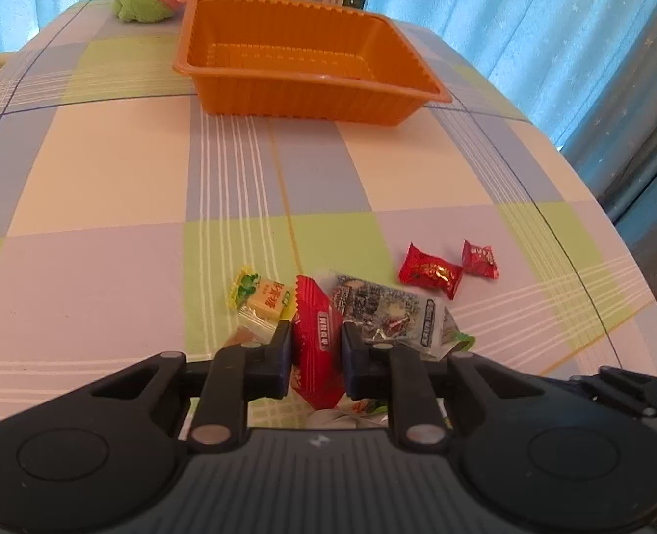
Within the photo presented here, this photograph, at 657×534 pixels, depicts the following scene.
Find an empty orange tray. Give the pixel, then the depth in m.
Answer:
(308, 62), 0.411 m

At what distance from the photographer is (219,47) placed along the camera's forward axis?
38.7cm

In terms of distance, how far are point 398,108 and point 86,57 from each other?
15.44 inches

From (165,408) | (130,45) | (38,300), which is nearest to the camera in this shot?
(165,408)

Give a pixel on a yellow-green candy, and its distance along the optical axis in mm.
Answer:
[262,296], 214 mm

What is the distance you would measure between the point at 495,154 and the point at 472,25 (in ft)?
1.902

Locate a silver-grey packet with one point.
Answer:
(388, 308)

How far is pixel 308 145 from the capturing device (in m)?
0.325

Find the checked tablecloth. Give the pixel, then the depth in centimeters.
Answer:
(132, 186), 24.8 centimeters

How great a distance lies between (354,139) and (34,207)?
298 millimetres

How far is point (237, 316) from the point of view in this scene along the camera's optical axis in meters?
0.215

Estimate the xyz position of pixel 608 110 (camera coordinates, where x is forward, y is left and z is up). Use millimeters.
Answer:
(877, -947, 501)

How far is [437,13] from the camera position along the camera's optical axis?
0.711 metres

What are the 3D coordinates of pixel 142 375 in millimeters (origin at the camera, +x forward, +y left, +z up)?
(82, 47, -28)

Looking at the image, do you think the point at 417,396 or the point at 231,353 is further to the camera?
the point at 231,353

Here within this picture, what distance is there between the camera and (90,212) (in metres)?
0.224

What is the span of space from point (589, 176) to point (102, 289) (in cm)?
144.1

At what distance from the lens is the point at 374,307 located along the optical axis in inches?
8.40

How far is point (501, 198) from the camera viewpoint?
0.358 meters

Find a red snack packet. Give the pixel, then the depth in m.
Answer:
(316, 323), 0.145 m

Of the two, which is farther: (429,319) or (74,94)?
(74,94)

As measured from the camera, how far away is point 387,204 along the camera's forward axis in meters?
0.305
